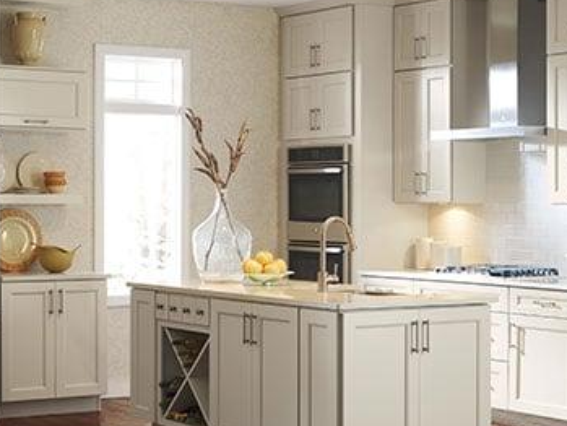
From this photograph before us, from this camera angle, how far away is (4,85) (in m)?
8.98

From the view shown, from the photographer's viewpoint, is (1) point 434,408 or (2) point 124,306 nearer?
(1) point 434,408

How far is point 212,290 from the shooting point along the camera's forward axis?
24.1 ft

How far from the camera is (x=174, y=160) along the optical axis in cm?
1007

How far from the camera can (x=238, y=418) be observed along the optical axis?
714 cm

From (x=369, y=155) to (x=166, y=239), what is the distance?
59.6 inches

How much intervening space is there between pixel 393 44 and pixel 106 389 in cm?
299

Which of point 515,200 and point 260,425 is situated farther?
point 515,200

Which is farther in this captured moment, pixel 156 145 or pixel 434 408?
pixel 156 145

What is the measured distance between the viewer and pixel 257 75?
34.0 ft

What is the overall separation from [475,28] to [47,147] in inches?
113

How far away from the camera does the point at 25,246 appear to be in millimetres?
9253

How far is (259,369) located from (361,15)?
351 centimetres

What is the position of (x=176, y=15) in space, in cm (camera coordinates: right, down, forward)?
(-73, -135, 999)

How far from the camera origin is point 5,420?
879cm

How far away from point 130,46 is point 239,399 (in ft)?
11.3

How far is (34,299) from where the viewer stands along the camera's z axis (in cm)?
886

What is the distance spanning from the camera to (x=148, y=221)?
10020 millimetres

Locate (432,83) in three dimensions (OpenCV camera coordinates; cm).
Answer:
(97, -84, 959)

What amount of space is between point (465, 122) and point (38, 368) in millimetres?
3123

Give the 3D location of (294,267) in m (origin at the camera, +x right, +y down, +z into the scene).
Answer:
(0.08, 0.38, 10.33)
